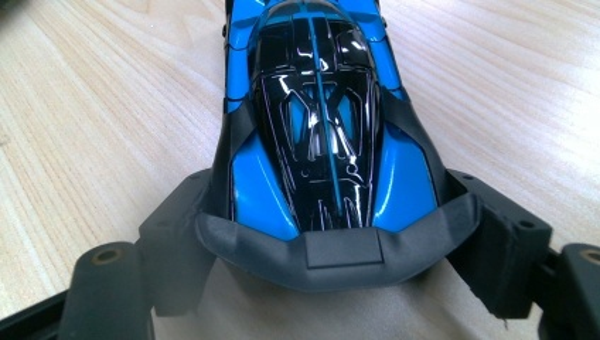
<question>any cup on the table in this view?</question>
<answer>No, there's no cup in view.</answer>
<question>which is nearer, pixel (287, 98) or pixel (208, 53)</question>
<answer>Pixel (287, 98).</answer>
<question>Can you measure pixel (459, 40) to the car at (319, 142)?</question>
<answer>11.6 centimetres.</answer>
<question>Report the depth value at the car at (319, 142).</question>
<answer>8.6 centimetres.</answer>
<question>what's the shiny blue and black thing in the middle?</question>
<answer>A toy car</answer>
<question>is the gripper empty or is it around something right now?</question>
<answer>It's not empty, its fingers are around the object in front of it.</answer>
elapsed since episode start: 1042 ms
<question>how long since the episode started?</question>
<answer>1042 ms</answer>
